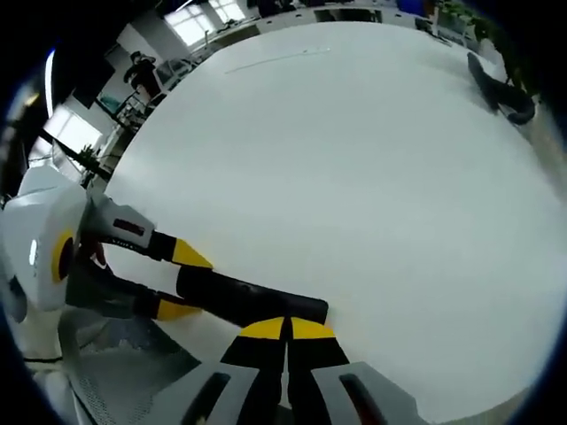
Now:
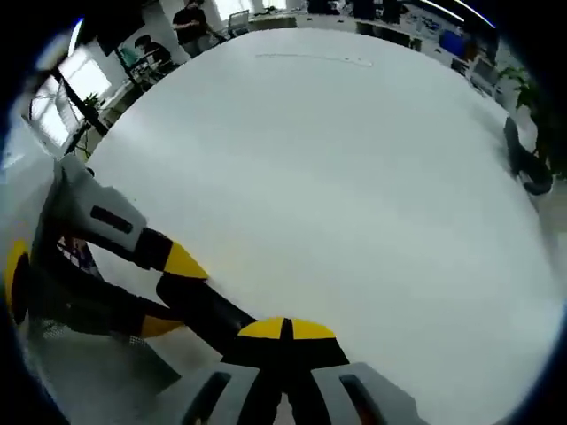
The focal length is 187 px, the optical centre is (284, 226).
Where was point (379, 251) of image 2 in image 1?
[333, 224]
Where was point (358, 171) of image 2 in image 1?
[312, 157]
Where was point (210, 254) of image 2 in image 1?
[194, 246]
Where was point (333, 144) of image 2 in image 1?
[291, 138]
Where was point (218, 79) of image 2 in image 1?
[196, 92]
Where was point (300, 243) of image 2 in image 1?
[263, 226]
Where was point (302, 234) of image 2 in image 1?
[265, 218]
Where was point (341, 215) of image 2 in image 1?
[297, 198]
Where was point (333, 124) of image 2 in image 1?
[292, 120]
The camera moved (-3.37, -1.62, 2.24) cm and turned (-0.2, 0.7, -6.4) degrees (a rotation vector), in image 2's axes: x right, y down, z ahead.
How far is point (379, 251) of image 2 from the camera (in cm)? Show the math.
Same point in image 1: (333, 224)
Lens distortion: too large to triangulate
Depth by eye ~ 12.8 cm
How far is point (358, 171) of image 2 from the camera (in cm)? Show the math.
Same point in image 1: (312, 157)
Lens distortion: too large to triangulate
Depth by eye ~ 15.6 cm
